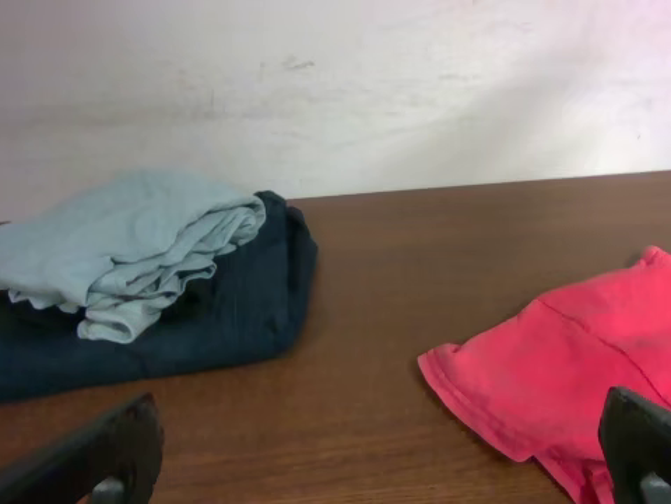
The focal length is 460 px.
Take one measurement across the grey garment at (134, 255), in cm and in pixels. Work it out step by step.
Physical size ~ 20.4 cm
Endpoints: (23, 300), (262, 204)
Apparent size = sqrt((262 - 23)**2 + (300 - 204)**2) = 258 px
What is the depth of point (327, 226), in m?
0.55
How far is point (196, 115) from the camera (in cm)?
55.2
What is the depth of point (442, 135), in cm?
59.2
